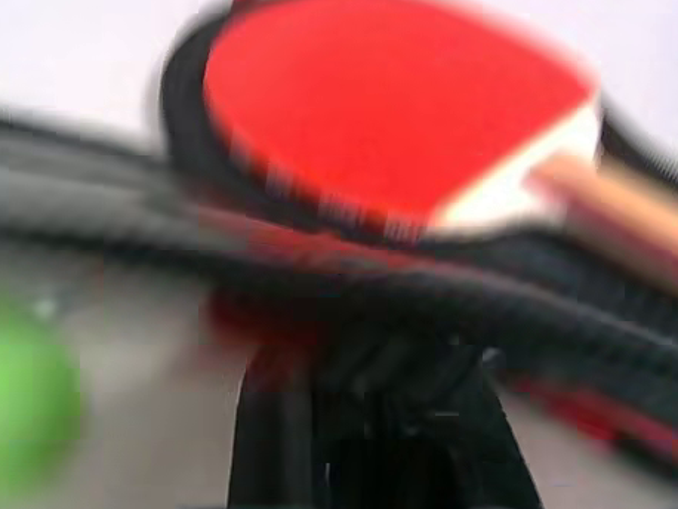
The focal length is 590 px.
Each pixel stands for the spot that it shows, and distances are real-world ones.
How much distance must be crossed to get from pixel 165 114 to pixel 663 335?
192 millimetres

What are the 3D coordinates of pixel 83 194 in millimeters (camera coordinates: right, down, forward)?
(-88, -20, 193)

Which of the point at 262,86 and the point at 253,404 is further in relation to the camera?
the point at 262,86

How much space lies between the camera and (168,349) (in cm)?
18.0

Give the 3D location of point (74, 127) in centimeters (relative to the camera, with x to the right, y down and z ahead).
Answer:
(-11.6, -5.5, 24.5)

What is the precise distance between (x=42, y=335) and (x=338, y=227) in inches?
3.77

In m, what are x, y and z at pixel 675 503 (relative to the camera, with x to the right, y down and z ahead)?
(0.081, 0.060, 0.149)

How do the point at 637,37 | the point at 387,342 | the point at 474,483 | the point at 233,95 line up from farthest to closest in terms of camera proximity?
the point at 637,37 > the point at 233,95 > the point at 387,342 > the point at 474,483

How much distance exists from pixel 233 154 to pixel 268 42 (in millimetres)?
77

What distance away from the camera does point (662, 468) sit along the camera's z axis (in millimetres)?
153

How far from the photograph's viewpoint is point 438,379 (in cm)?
7.9

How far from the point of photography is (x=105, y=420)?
0.16m

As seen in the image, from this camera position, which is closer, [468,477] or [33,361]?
[468,477]

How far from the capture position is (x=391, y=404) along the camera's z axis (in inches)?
3.02

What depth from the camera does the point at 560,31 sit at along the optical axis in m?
0.32

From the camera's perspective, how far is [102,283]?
0.579ft

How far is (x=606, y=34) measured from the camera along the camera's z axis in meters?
0.32

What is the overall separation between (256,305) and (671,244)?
0.429 ft

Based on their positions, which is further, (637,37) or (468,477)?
(637,37)

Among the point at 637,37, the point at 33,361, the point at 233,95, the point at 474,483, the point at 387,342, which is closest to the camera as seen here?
the point at 474,483

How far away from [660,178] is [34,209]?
234mm

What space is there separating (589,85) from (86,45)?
0.24 meters

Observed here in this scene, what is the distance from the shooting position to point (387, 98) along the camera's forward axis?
239 millimetres
